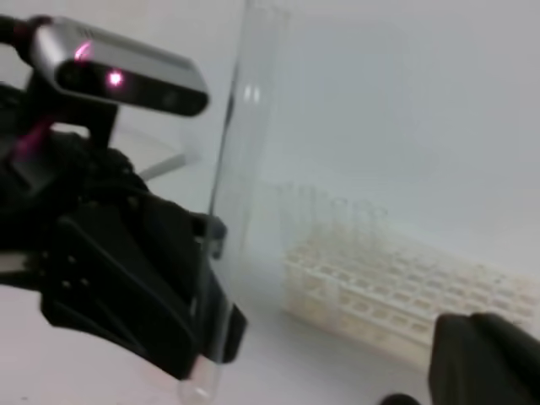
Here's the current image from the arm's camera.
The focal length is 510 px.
<question>Checking: how far is the point at column 162, row 43 from my camera right now?
[A] 43.4 cm
[B] 13.0 cm
[C] 79.3 cm
[D] 23.8 cm</question>
<answer>[C]</answer>
<question>Camera-to-rack seen at column 406, row 290 range?
[A] 29.2 cm
[B] 49.4 cm</question>
<answer>[B]</answer>
<question>Can you tell me whether the point at column 331, row 287 or the point at column 371, row 202 is closer to the camera?
[A] the point at column 331, row 287
[B] the point at column 371, row 202</question>
<answer>[A]</answer>
<question>Give me the depth of the point at column 292, row 106.
[A] 70.5 cm
[B] 33.4 cm</question>
<answer>[A]</answer>
<question>In this image, which is closer: the point at column 341, row 283 or the point at column 262, row 271?
[A] the point at column 262, row 271
[B] the point at column 341, row 283</question>
<answer>[B]</answer>
